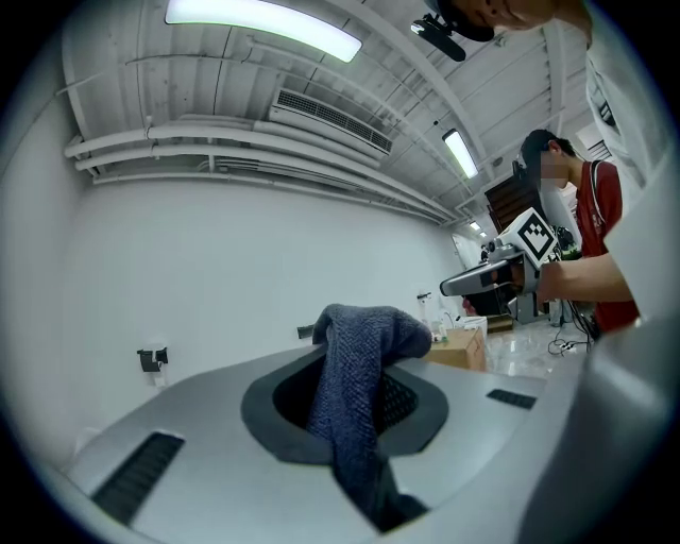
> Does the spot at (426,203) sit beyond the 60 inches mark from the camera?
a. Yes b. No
a
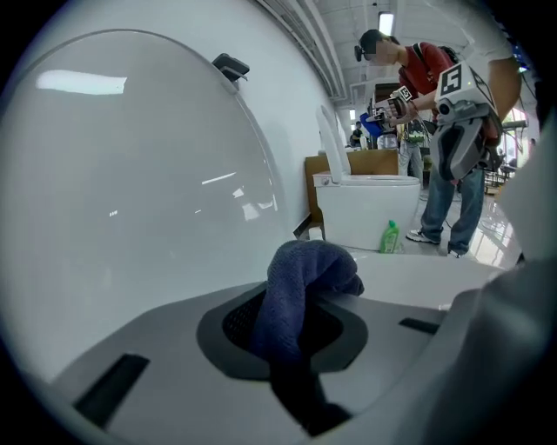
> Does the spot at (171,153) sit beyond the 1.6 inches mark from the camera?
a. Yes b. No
a
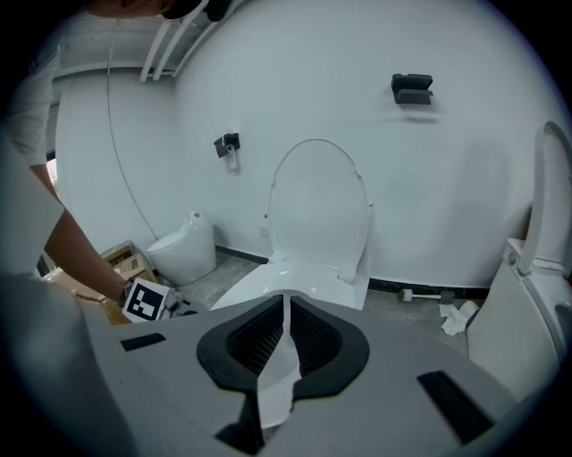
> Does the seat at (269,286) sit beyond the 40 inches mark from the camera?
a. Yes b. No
b
